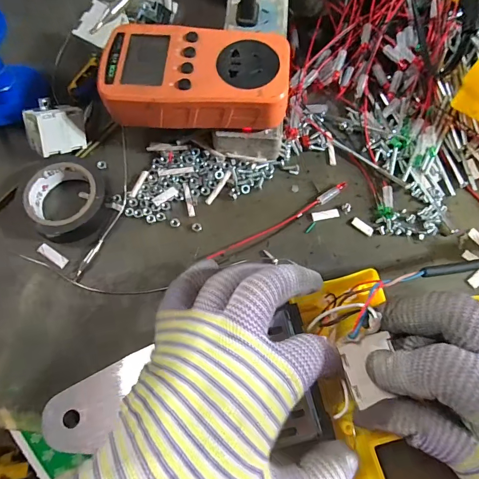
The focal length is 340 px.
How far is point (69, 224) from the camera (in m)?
0.24
